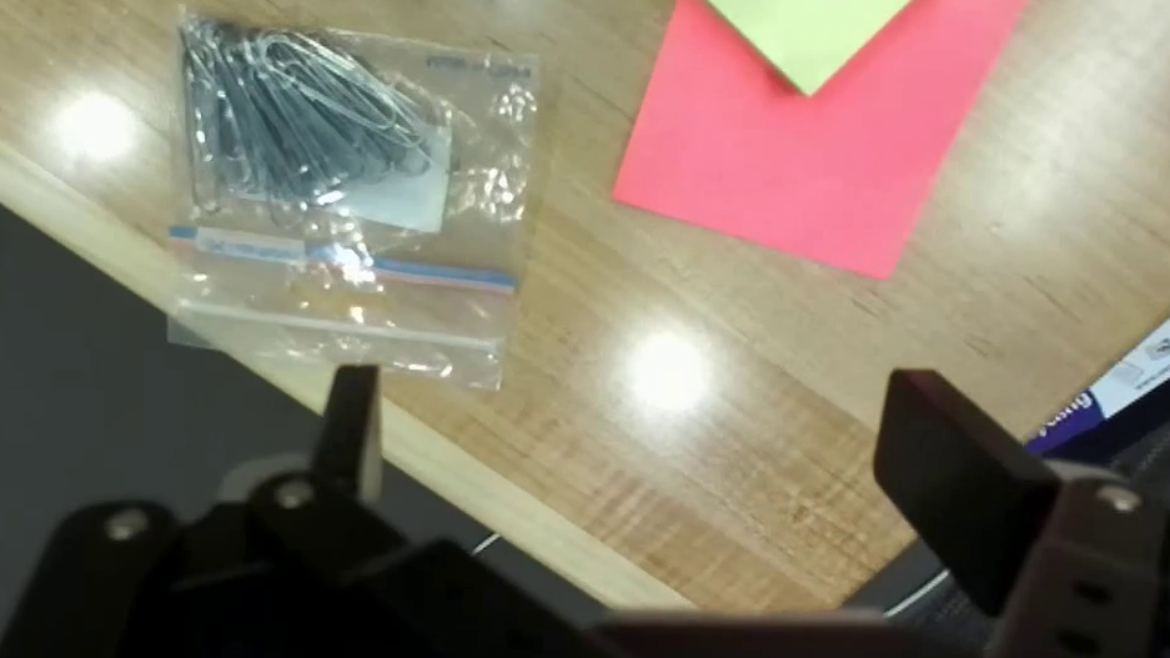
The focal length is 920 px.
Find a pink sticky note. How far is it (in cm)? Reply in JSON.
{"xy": [788, 170], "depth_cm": 23.9}
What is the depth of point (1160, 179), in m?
0.226
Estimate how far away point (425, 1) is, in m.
0.241
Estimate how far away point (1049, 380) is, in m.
0.248
